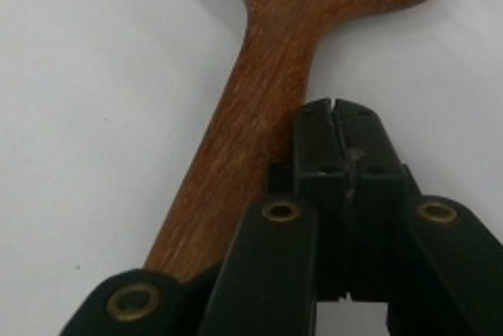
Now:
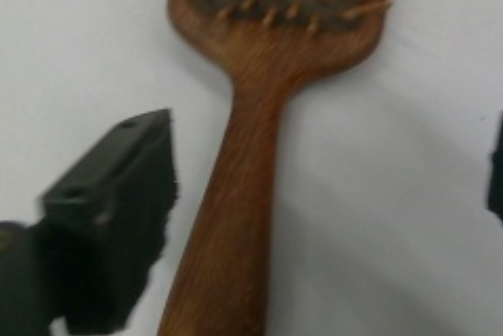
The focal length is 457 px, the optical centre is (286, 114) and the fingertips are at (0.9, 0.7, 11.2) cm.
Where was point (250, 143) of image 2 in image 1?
[268, 91]
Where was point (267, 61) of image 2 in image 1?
out of view
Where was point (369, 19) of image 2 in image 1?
out of view
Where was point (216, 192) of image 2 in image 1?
[214, 155]
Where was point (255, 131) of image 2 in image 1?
[277, 74]
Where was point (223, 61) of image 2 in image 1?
out of view
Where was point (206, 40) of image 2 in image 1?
out of view
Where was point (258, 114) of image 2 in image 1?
[284, 51]
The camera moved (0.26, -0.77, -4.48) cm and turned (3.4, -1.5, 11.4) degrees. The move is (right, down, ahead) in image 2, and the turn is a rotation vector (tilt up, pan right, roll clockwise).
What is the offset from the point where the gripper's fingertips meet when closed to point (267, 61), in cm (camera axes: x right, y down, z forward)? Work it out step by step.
In image 1: out of view, so can't triangulate
Estimated depth ≈ 15.6 cm
Right of the camera = (x - centre x) × depth / focal length = (267 - 286) × 15.6 / 457 = -0.6 cm
Down from the camera = (y - centre y) × depth / focal length = (61 - 114) × 15.6 / 457 = -1.8 cm
From the fingertips = (right, down, depth) - fingertips = (-0.6, -1.8, 15.6) - (0.9, 0.7, 11.2) = (-1.5, -2.5, 4.4) cm
Between the fingers? no
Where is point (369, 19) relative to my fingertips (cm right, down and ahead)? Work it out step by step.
In image 1: out of view, so can't triangulate
Estimated depth ≈ 16.5 cm
Right of the camera = (x - centre x) × depth / focal length = (369 - 286) × 16.5 / 457 = 3.0 cm
Down from the camera = (y - centre y) × depth / focal length = (19 - 114) × 16.5 / 457 = -3.4 cm
From the fingertips = (right, down, depth) - fingertips = (3.0, -3.4, 16.5) - (0.9, 0.7, 11.2) = (2.1, -4.1, 5.3) cm
Between the fingers? no
